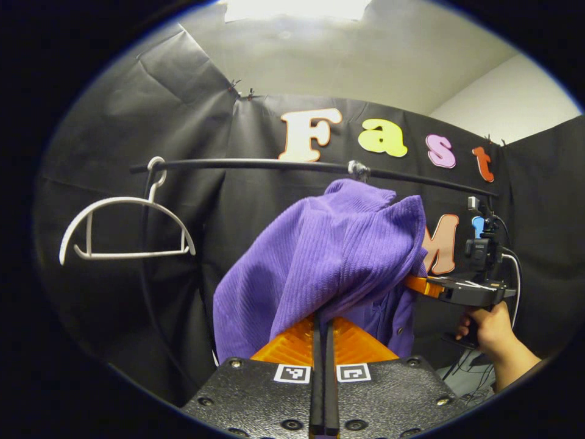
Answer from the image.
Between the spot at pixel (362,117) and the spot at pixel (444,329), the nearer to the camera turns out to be the spot at pixel (444,329).
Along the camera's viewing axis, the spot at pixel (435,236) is 60.1 centimeters out.
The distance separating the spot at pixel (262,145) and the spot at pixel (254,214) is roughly 33.6 centimeters.
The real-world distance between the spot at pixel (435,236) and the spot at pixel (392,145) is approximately 47.4 centimeters.
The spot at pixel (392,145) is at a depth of 70.0 centimeters.
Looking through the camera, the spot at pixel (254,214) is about 70.7 centimeters away.
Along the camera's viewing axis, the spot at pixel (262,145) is 76.6 centimeters out.
